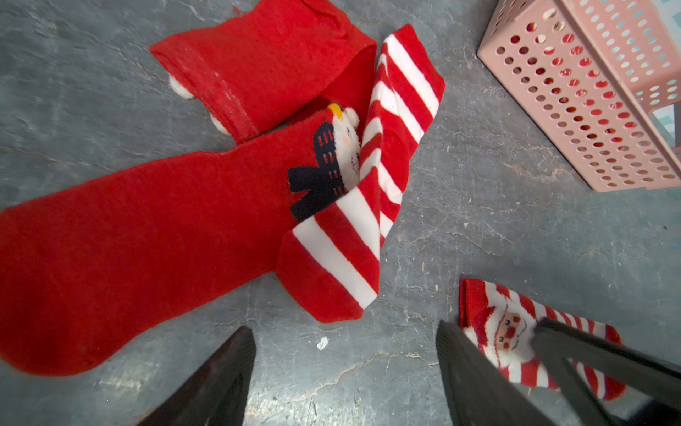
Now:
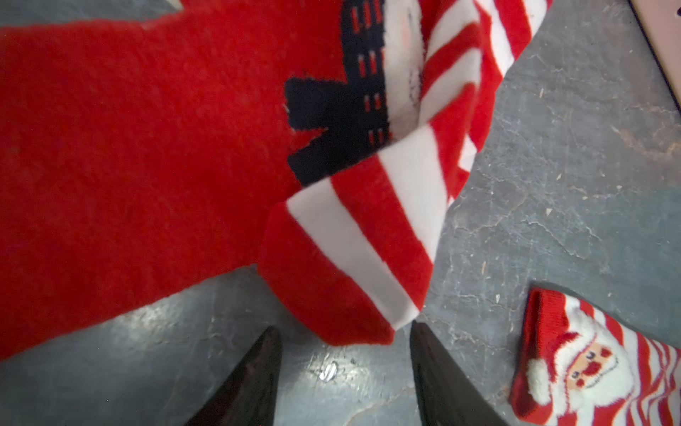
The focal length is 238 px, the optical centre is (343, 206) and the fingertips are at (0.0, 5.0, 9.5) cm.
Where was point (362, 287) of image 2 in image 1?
[338, 279]
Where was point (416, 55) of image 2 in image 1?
[355, 148]
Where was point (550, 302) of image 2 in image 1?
[472, 286]
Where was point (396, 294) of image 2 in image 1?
[359, 283]
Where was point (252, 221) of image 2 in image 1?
[271, 245]
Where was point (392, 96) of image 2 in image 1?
[343, 170]
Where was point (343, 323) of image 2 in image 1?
[329, 306]
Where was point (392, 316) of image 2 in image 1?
[360, 298]
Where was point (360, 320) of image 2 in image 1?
[339, 303]
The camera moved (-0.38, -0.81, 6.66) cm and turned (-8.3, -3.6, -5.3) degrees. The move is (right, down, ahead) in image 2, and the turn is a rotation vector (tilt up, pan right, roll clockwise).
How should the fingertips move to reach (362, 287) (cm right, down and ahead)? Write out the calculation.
Same point in image 1: (338, 279)
Lens distortion: small
Corrected for the turn = (338, 279) rotated by (8.3, 3.6, 5.3) degrees = (348, 243)
Parallax in y = 243 - 287 = -44 px
Pixels from centre = 243 - 206 = 37 px
Depth = (focal length * move down - pixels from centre * move ahead) / parallax = (238 * (-0.81) - 37 * 6.66) / (-44) = (-192.78 - 246.42) / (-44) = -439.2 / (-44) = 10.0 cm
Right of the camera: about 0.8 cm
Down from the camera: about 3.1 cm
From the fingertips = (right, down, depth) - fingertips = (0.8, 3.1, 10.0) - (0.0, 5.0, 9.5) = (0.8, -1.9, 0.5) cm
Would the fingertips close on that exact spot? maybe
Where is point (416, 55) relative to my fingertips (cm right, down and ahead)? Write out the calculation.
Same point in image 1: (355, 148)
Lens distortion: small
Corrected for the turn = (355, 148) rotated by (8.3, 3.6, 5.3) degrees = (378, 112)
Parallax in y = 112 - 55 = 57 px
Pixels from centre = 112 - 206 = -94 px
Depth = (focal length * move down - pixels from centre * move ahead) / parallax = (238 * (-0.81) - (-94) * 6.66) / 57 = (-192.78 - (-626.04)) / 57 = 433.26 / 57 = 7.6 cm
Right of the camera: about 2.3 cm
Down from the camera: about -4.5 cm
From the fingertips = (right, down, depth) - fingertips = (2.3, -4.5, 7.6) - (0.0, 5.0, 9.5) = (2.3, -9.5, -1.9) cm
Would the fingertips close on that exact spot? no
